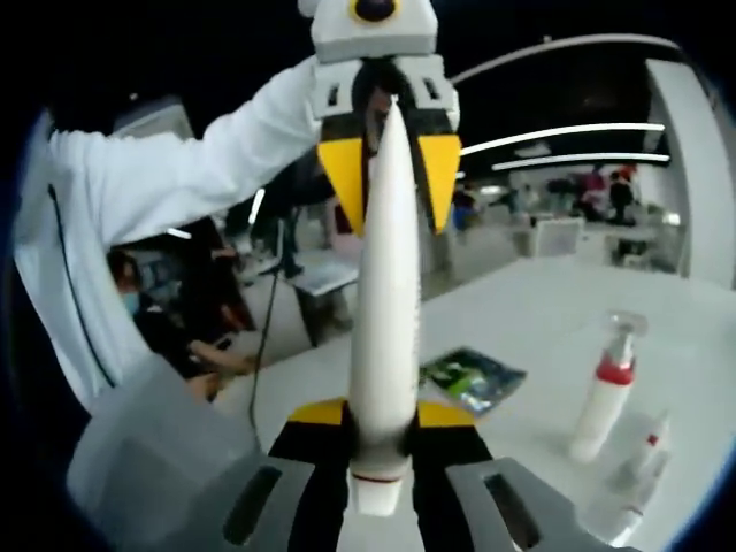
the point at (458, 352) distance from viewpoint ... 16.8in
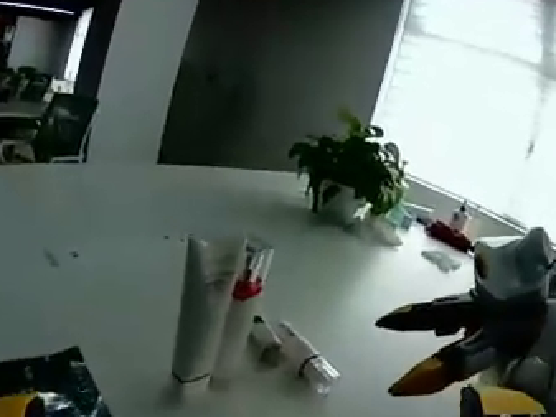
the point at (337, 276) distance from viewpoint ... 28.4in
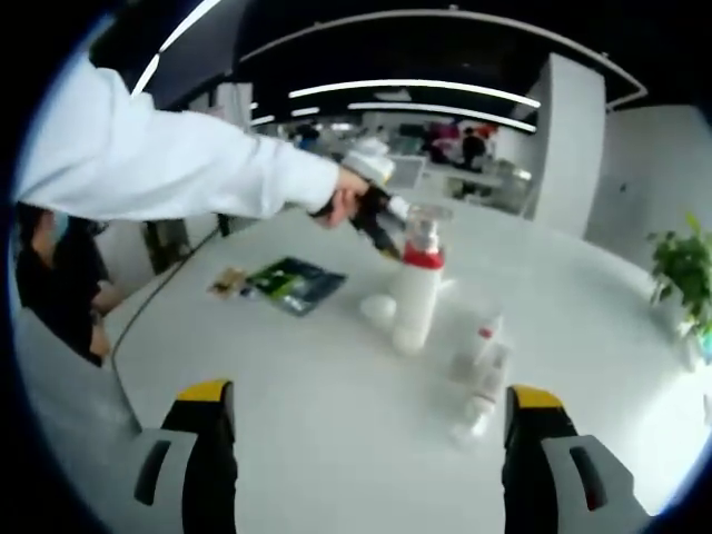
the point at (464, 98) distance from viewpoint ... 102.6in
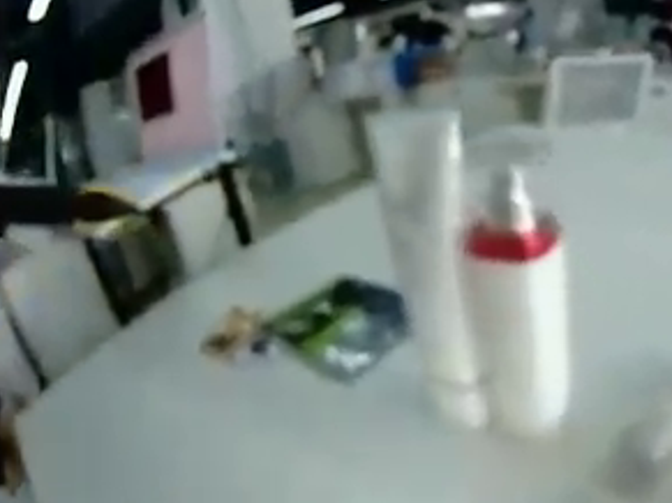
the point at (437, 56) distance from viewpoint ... 113.1in
